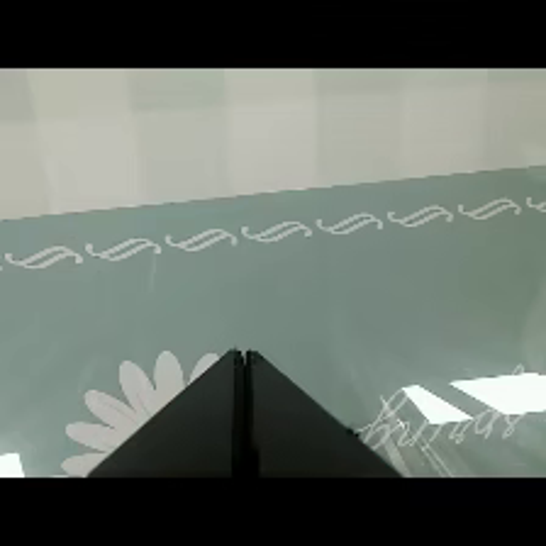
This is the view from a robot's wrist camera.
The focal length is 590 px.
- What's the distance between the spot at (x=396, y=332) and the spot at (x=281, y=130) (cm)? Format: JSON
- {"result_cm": 11.8}
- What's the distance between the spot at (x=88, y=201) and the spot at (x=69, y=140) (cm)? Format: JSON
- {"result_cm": 2.7}
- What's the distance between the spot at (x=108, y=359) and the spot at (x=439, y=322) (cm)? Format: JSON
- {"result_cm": 16.7}
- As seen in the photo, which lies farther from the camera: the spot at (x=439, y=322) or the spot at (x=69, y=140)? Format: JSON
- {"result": "spot at (x=439, y=322)"}
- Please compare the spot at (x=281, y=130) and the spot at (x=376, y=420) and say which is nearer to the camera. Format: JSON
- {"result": "spot at (x=281, y=130)"}
